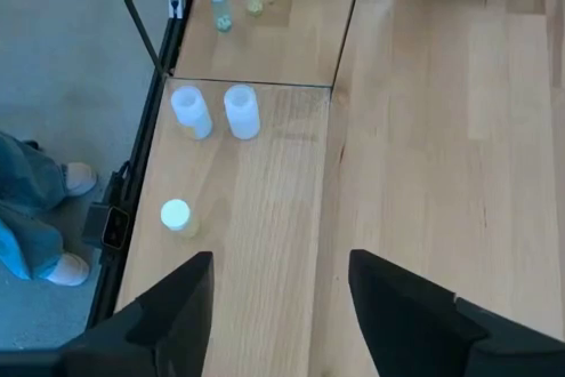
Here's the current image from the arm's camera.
Question: To grasp the small white-capped bottle at (x=187, y=101), what opening width is needed (cm)? Round it. Say it as you would aloud.
Answer: three centimetres

